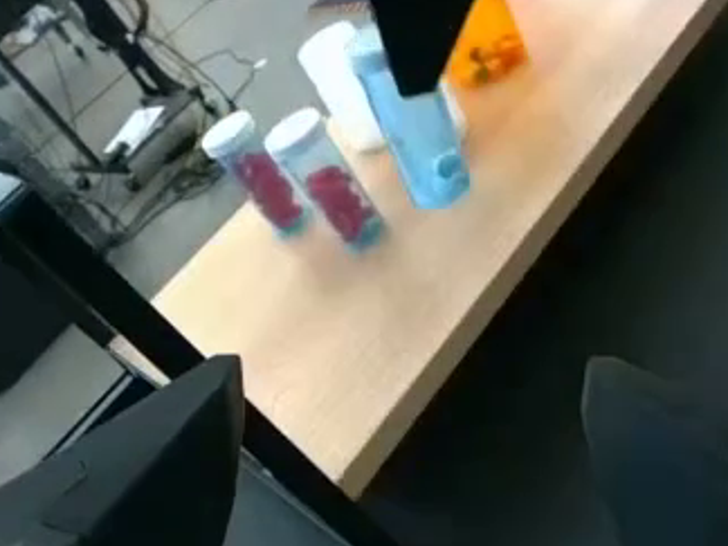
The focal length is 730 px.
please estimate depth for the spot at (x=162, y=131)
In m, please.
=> 3.333 meters
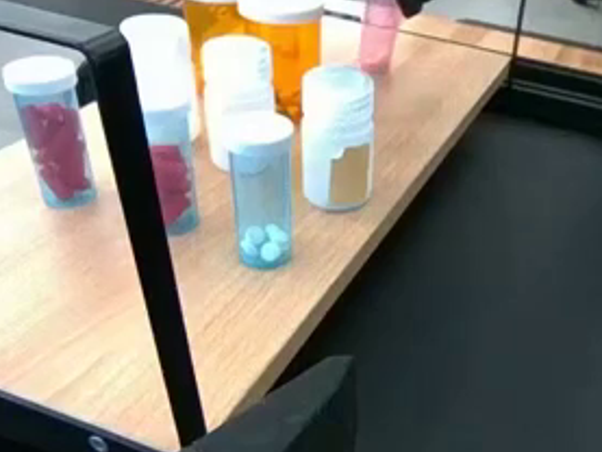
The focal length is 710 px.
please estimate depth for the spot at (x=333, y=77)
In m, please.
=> 0.323 meters
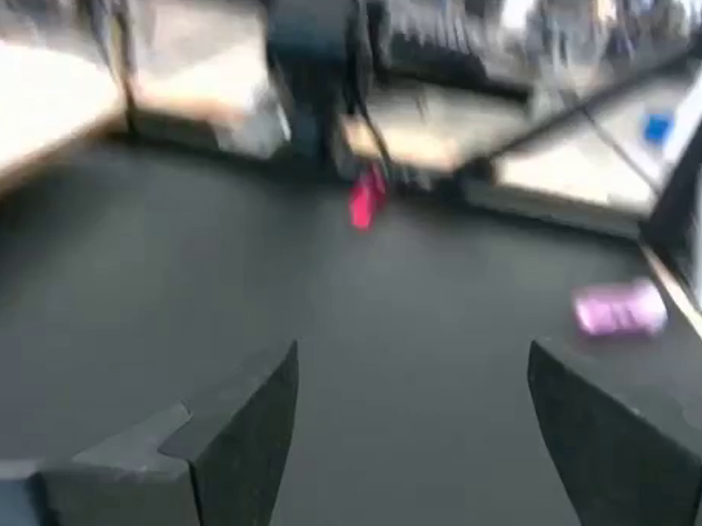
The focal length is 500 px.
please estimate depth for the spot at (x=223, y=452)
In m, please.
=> 0.066 meters
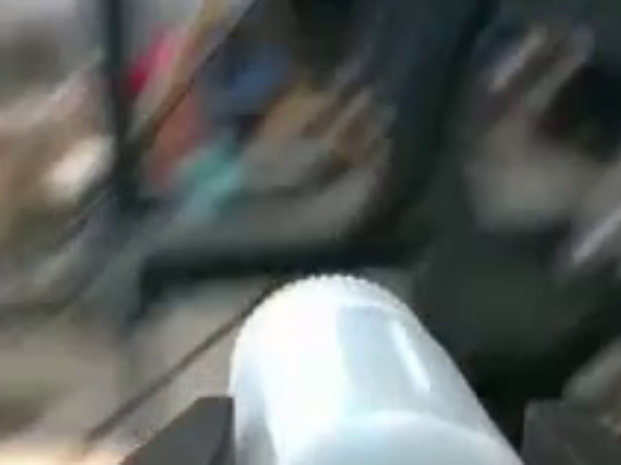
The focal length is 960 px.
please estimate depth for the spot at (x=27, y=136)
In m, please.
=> 3.985 meters
